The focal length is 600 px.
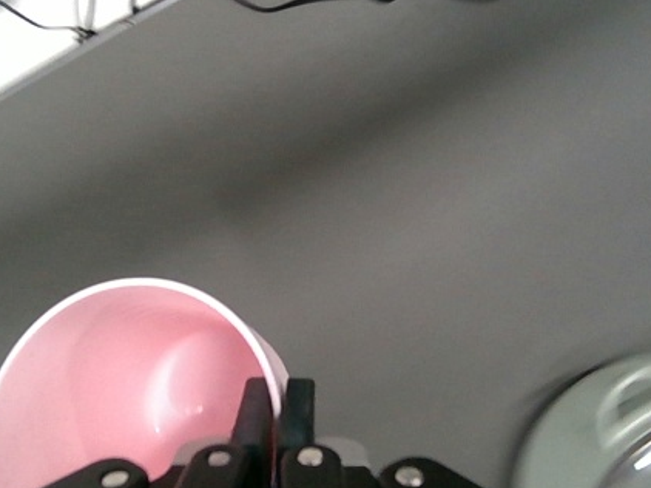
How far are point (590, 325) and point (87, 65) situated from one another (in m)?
0.513

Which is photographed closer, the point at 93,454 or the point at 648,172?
the point at 93,454

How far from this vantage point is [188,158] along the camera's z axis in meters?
0.531

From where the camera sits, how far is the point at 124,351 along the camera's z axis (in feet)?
0.629

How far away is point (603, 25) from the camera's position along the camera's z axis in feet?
1.751

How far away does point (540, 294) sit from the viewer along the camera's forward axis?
1.799ft

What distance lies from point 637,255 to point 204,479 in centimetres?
53.3

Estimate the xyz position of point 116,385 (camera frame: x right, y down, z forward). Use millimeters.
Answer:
(-67, 45, 192)

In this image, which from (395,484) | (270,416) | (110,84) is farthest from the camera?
(110,84)

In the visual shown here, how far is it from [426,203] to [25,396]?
1.386ft

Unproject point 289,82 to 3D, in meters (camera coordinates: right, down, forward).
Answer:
(-0.033, -0.145, 0.530)

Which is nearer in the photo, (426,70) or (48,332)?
(48,332)

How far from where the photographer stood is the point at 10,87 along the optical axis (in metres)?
0.524

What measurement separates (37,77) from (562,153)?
0.479 m

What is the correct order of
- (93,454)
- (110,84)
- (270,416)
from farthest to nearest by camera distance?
(110,84), (93,454), (270,416)

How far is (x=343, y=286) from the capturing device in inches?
21.33

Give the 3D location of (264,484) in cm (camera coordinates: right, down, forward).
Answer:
(-1.4, 5.5, 14.0)

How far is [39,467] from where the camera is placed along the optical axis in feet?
0.537

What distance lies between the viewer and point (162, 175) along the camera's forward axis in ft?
1.742

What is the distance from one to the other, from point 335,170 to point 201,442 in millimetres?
419

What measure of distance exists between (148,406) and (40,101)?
0.418 m

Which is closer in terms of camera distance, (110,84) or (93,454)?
(93,454)

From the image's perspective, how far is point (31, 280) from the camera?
1.747 ft
